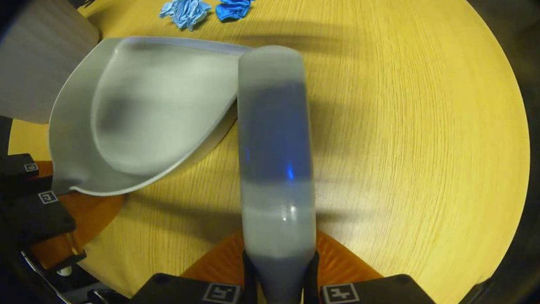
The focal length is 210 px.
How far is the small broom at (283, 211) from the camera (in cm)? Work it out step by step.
Physical span ~ 3.7 cm
Opposite edges: (241, 214), (314, 210)
Apparent span = sqrt((314 - 241)**2 + (214 - 210)**2) = 73 px
Distance = focal length * physical span / apparent span = 210 * 3.7 / 73 = 10.6 cm
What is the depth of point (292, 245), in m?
0.095
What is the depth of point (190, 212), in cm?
15.9
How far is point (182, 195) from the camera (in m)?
0.161
